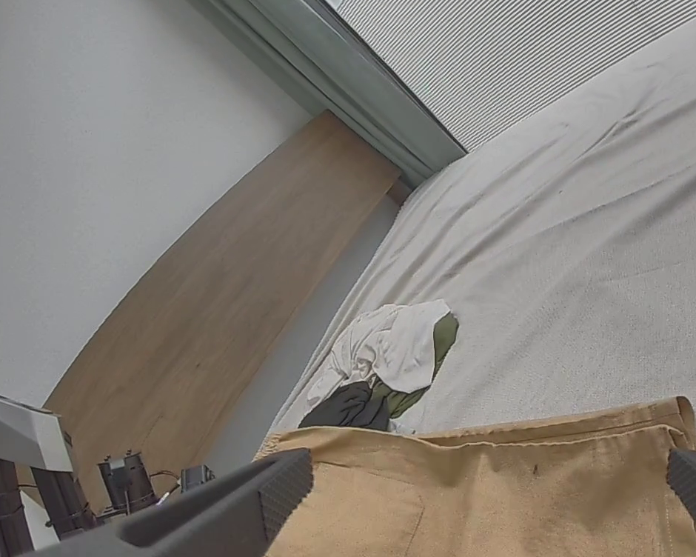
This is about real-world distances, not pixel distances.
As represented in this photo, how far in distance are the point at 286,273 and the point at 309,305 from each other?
0.407ft

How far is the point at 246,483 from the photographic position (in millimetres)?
83

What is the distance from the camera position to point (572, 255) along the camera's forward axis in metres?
0.42

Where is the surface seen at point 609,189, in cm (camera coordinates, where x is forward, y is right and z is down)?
(43.2, 35.0, -12.5)

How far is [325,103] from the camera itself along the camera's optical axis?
1.40m

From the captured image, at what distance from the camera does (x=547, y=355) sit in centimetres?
35.9

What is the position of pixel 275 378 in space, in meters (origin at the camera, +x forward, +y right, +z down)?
(1.106, -0.212, 0.275)

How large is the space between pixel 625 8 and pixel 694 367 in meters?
1.09

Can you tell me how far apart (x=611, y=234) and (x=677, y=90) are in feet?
1.14

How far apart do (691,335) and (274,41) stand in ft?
4.95

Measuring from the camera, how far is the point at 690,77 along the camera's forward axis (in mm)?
416

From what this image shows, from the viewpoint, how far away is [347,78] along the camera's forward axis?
4.172ft

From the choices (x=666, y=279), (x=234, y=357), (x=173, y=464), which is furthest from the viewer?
(x=234, y=357)

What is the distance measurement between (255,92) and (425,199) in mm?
781

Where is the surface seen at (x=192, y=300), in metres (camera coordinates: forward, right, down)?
(1.064, -0.421, 0.059)

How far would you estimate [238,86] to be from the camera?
1.40 meters

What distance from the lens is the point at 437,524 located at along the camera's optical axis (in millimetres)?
316

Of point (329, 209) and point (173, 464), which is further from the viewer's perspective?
point (329, 209)

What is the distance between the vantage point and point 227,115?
1.35 meters

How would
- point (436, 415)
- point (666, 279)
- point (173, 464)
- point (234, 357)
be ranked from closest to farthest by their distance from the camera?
point (666, 279)
point (436, 415)
point (173, 464)
point (234, 357)

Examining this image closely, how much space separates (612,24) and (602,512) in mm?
1198

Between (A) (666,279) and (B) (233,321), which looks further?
(B) (233,321)

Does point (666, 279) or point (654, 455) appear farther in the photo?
point (666, 279)
